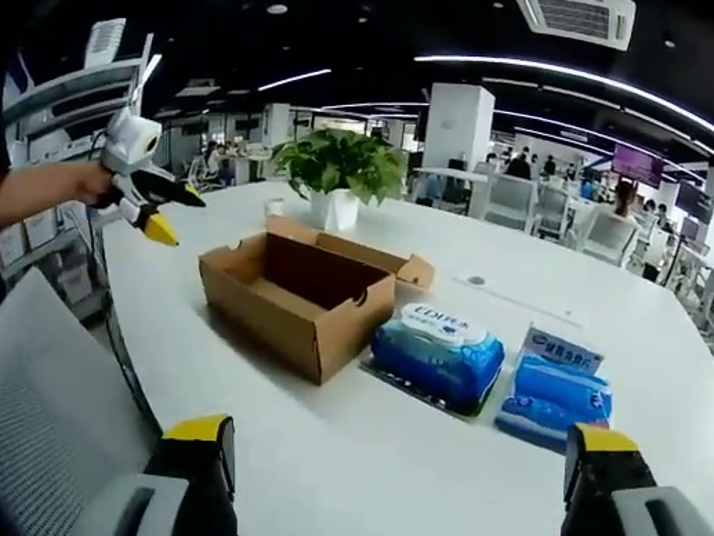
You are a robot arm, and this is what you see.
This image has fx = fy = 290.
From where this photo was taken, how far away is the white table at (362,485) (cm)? Estimated at 20.4 cm.
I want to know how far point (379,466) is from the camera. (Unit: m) Its depth is about 0.223 m.
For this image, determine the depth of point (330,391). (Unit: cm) It's roughly 31.2 cm from the lens.
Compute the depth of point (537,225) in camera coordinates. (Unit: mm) Close to 2429 mm.
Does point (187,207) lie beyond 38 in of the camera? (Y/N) Y
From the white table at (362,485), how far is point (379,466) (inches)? Best guess: 1.0 in.
